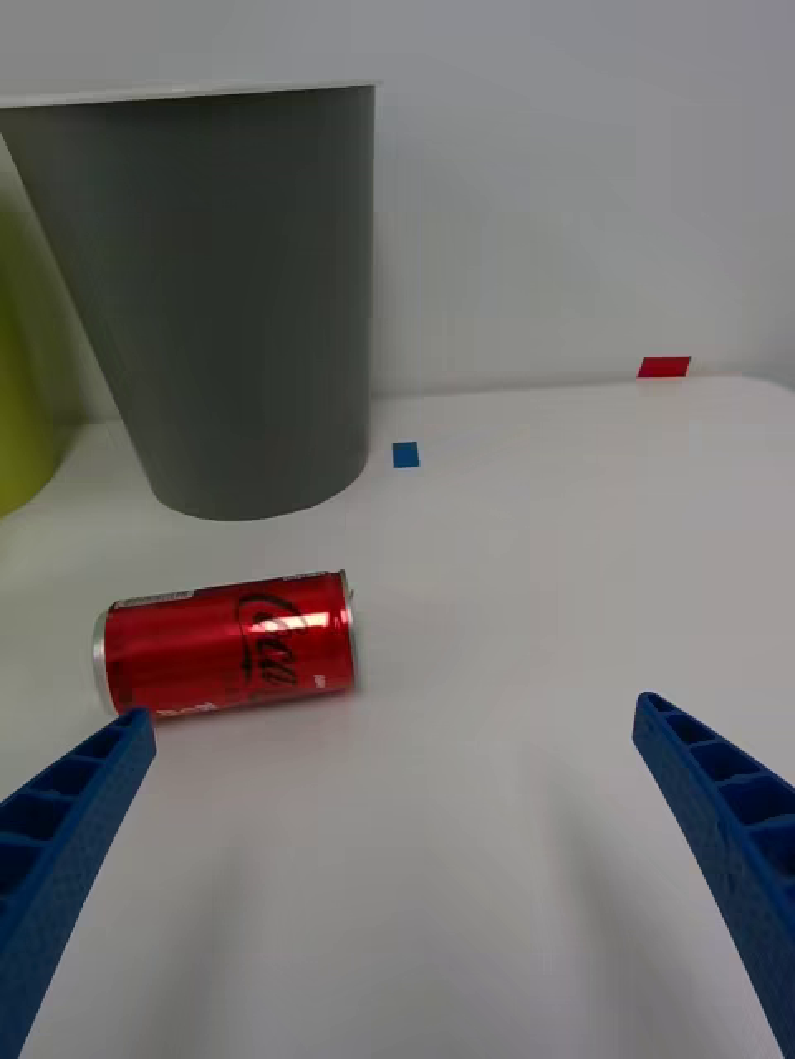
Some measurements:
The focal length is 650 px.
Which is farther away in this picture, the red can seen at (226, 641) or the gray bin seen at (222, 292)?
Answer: The gray bin is the farther one.
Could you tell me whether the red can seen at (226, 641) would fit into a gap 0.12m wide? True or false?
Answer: true
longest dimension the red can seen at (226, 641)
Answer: Estimated 10.3cm.
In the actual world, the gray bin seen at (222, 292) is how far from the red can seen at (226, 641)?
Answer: Estimated: 18.0cm.
